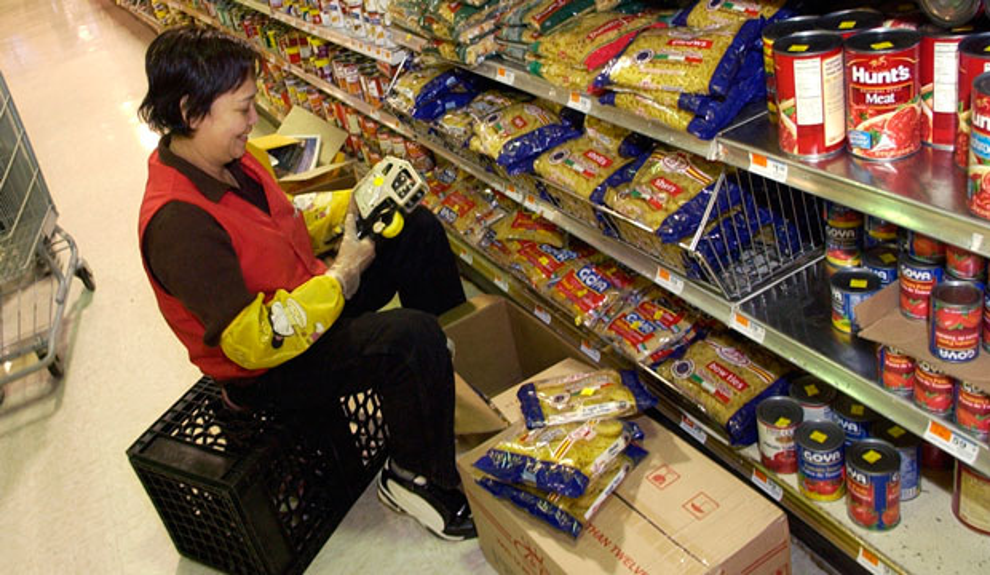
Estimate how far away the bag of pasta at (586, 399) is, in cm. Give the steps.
Edges: (519, 405), (647, 389)
Physical size ≈ 33.0 cm
Size in the image = √((647 − 519)² + (405 − 389)²) = 129 px
Focal length ≈ 900 px
Depth = focal length × physical size / size in the image = 900 × 33.0 / 129 = 230.2 cm
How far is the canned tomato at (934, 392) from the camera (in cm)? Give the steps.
Edges: (918, 361), (947, 416)
Physical size ≈ 11.1 cm
Size in the image = √((947 − 918)² + (416 − 361)²) = 62 px
Depth = focal length × physical size / size in the image = 900 × 11.1 / 62 = 161.1 cm
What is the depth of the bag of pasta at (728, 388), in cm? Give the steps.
Edges: (666, 359), (756, 439)
Physical size ≈ 30.4 cm
Size in the image = √((756 − 666)² + (439 − 359)²) = 120 px
Depth = focal length × physical size / size in the image = 900 × 30.4 / 120 = 228.0 cm
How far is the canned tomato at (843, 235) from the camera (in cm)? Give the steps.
Edges: (840, 205), (840, 268)
Physical size ≈ 14.0 cm
Size in the image = 268 − 205 = 63 px
Depth = focal length × physical size / size in the image = 900 × 14.0 / 63 = 200.0 cm
